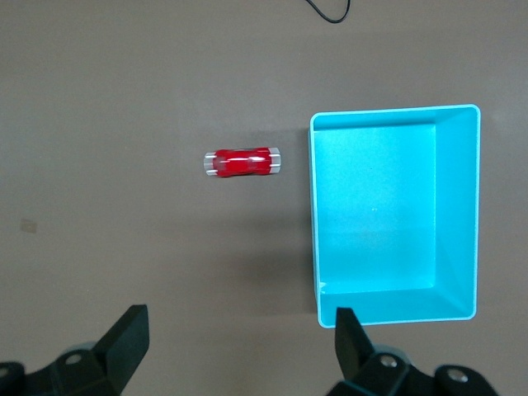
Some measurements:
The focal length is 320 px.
Q1. In the left-right direction, how far is the red beetle toy @ (242, 162) from the fingers? [inches] Format: JSON Positive means left.
A1. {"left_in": 0.9}

Q2. Estimate how much forward motion is left before the fingertips draw even with the red beetle toy @ (242, 162). [inches] Format: JSON
A2. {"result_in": 14.1}

